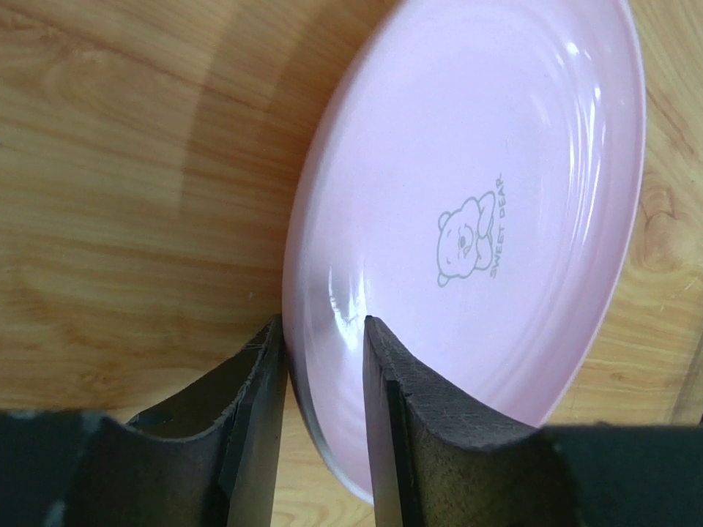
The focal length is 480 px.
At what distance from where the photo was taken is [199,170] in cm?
12.3

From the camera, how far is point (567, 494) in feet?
0.10

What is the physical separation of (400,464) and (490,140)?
14.6 cm

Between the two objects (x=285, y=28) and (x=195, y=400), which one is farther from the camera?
(x=285, y=28)

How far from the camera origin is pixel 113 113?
0.11 metres

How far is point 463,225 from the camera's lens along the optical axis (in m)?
0.19

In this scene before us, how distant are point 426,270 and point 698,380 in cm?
48.5

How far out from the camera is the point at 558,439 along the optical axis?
33 millimetres

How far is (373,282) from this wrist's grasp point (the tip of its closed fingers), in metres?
0.03

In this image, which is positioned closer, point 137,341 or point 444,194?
point 137,341

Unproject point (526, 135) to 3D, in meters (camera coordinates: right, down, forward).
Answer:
(0.071, -0.052, 0.198)

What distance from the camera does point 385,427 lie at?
8.5 centimetres

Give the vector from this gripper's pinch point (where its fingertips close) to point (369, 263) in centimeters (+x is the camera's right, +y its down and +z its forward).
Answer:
(1.4, -2.0, 1.2)

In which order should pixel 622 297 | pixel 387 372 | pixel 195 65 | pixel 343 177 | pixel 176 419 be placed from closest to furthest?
pixel 176 419
pixel 387 372
pixel 195 65
pixel 343 177
pixel 622 297

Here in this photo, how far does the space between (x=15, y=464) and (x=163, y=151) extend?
0.323 ft

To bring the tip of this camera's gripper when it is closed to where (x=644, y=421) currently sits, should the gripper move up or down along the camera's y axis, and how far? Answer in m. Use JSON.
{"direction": "down", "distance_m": 0.121}

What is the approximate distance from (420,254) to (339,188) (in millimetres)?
47

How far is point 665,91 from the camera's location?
0.28 meters

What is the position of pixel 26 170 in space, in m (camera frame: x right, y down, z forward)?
(-0.071, -0.020, 0.099)

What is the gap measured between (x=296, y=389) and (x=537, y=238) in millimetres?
144

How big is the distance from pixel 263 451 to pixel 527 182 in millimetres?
166

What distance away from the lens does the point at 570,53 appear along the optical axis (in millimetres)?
195

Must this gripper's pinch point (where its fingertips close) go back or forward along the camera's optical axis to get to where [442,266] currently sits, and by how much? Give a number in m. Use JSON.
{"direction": "forward", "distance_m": 0.038}

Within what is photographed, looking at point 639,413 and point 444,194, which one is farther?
point 639,413

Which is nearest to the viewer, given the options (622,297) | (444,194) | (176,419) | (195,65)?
(176,419)

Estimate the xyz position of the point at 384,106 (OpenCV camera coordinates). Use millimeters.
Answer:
(10, -49, 149)

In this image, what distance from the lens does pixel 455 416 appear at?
2.88 inches
